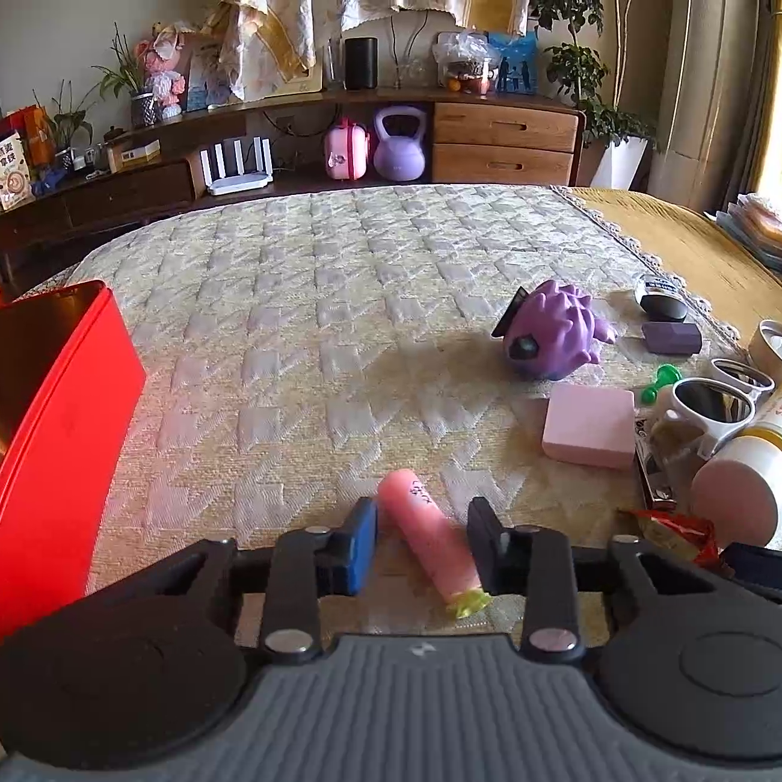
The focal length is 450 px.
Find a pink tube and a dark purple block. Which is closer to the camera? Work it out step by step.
Pink tube: at (426, 530), depth ≈ 15.2 cm
Dark purple block: at (670, 337), depth ≈ 24.4 cm
Compare the depths: 15.2 < 24.4
Closer: pink tube
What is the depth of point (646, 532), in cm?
15.9
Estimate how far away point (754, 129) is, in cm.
101.7
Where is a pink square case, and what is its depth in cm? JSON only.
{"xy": [589, 424], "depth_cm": 19.3}
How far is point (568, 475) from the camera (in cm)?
18.5
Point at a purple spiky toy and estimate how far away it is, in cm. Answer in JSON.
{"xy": [547, 337], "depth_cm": 20.2}
